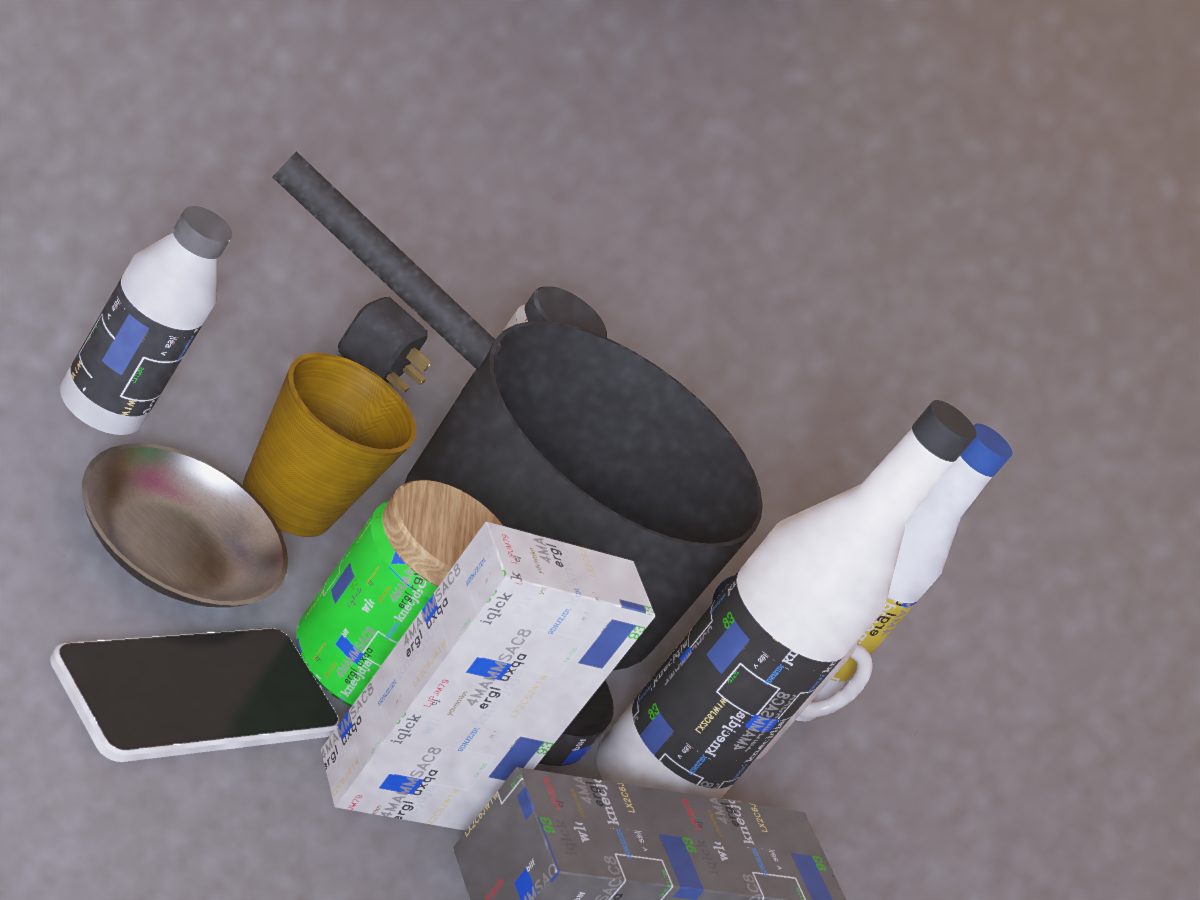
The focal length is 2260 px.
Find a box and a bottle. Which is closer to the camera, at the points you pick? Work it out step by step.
Box: pixel (485, 677), depth ≈ 113.9 cm
Bottle: pixel (147, 325), depth ≈ 126.6 cm
Depths: 113.9 < 126.6
Closer to the camera: box
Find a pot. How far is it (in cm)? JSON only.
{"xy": [577, 427], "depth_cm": 151.6}
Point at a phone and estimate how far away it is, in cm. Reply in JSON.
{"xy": [192, 692], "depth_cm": 116.9}
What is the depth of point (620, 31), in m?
2.27
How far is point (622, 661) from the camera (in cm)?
141.0
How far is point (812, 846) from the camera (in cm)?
126.4
